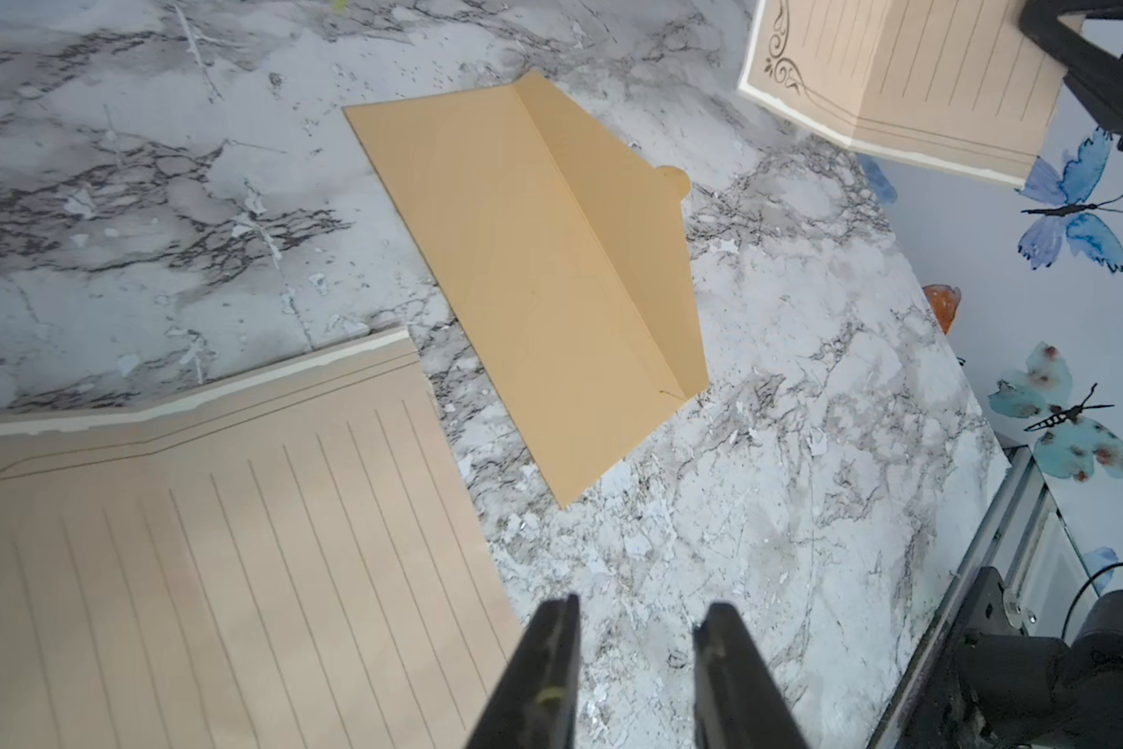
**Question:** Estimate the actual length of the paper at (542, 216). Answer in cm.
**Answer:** About 22.0 centimeters, I think.

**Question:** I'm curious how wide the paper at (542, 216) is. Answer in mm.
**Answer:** About 151 millimeters, judging by the image.

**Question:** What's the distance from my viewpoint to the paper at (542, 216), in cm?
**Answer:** 34.2 centimeters from the camera.

